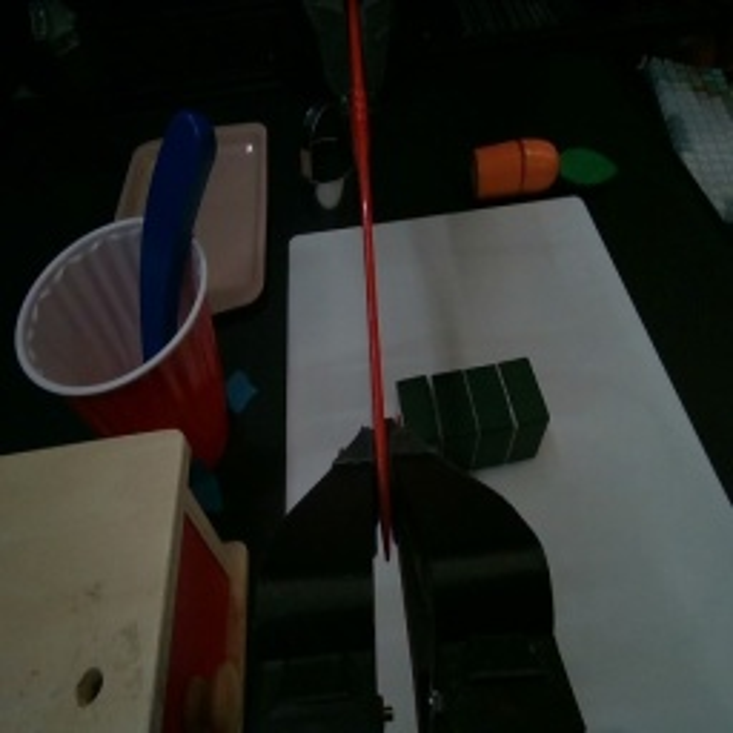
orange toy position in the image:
(516,167)
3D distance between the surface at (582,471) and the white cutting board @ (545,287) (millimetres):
120
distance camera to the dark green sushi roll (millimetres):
253
